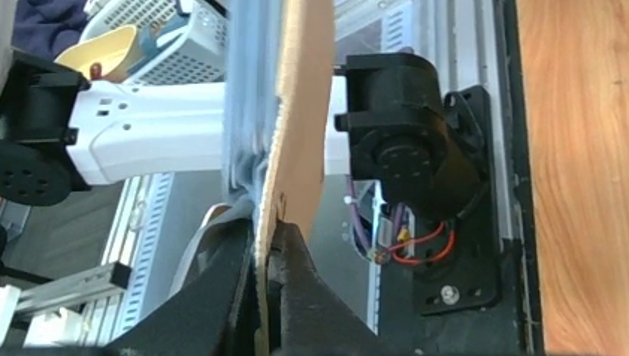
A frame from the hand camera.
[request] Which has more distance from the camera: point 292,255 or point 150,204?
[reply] Point 150,204
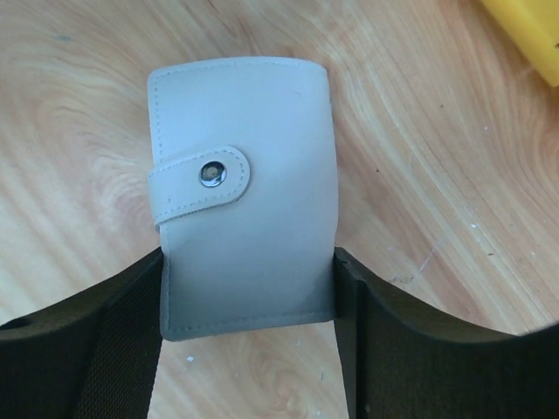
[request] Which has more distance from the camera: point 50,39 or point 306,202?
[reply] Point 50,39
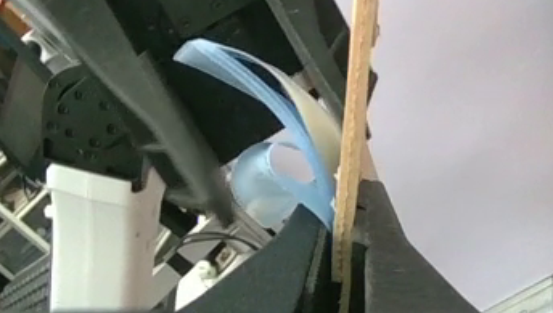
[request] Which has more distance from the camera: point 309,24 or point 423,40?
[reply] Point 423,40
